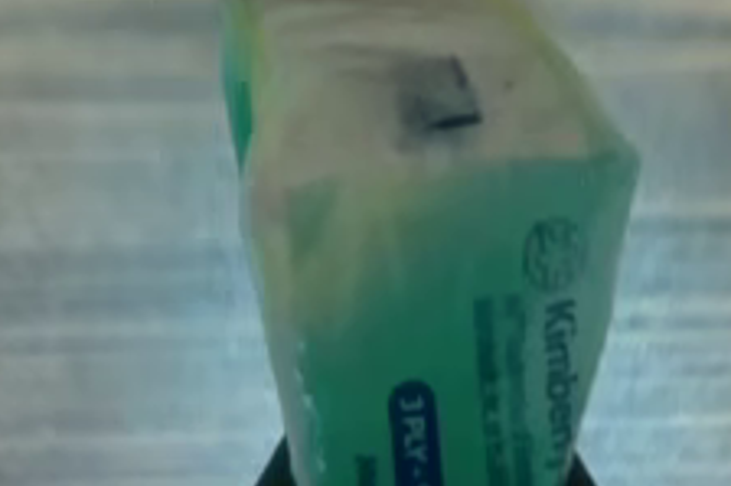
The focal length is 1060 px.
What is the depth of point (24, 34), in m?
0.130
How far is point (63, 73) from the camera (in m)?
0.132
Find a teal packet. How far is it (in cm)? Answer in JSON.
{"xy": [442, 164], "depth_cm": 5.9}
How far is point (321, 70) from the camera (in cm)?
7.1
